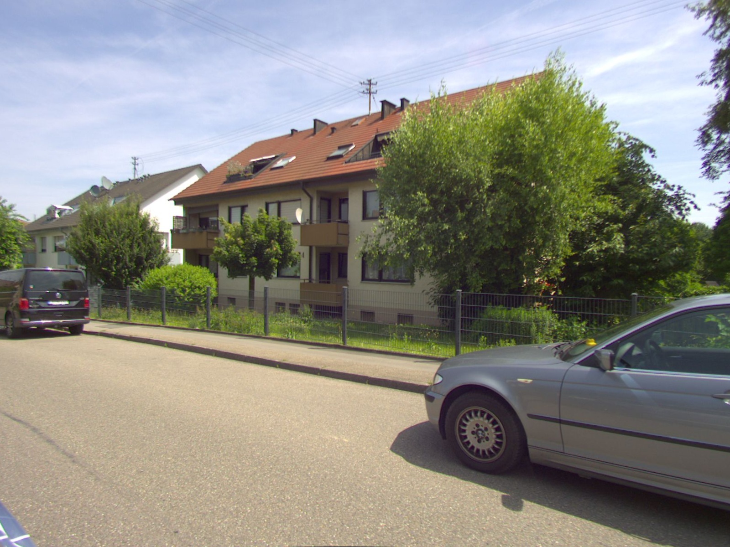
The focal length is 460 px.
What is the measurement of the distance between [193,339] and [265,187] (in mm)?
13465

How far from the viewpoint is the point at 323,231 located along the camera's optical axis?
66.4 feet

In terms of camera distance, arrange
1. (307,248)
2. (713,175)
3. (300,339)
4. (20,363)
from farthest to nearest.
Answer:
(307,248) > (713,175) > (300,339) > (20,363)

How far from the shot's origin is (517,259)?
14.0 m

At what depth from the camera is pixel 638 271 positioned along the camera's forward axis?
11.4 m

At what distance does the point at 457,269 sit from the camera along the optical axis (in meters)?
13.1

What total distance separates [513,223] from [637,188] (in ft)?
12.4

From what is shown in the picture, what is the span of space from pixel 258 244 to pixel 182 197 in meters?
14.5

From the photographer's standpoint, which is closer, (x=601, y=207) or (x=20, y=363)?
(x=20, y=363)

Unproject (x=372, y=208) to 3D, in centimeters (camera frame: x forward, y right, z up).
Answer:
(2045, 31, 286)

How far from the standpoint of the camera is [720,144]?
13071 mm

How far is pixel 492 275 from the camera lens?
40.1 ft

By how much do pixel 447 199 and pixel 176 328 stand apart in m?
8.44

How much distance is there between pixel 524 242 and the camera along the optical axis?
12.0m

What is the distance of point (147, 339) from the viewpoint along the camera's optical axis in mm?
11007

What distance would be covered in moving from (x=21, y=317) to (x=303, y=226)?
11566mm

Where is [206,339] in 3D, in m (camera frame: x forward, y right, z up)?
(10.94, -3.87, -1.56)

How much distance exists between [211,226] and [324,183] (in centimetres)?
1140

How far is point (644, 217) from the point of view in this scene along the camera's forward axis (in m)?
12.2

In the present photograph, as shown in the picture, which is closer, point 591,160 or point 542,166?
point 542,166

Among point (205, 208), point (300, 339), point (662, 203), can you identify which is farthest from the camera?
point (205, 208)

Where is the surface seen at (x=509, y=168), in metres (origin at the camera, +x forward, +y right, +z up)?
(11.42, 3.57, 2.52)
